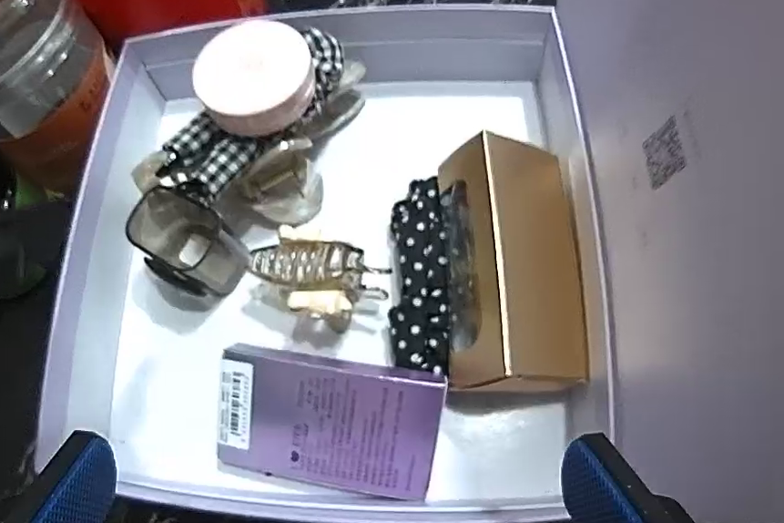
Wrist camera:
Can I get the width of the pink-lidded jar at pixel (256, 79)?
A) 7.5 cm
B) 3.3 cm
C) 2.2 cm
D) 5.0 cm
D
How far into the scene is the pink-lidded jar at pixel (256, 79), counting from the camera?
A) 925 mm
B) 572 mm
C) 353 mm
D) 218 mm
D
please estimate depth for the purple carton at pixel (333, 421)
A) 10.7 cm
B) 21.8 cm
B
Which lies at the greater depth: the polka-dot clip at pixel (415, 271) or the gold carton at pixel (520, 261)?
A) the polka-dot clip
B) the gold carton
A
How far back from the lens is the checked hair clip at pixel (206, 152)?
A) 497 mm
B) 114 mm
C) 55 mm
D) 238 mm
D
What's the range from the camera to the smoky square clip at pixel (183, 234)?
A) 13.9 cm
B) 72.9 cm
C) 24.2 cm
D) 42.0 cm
C
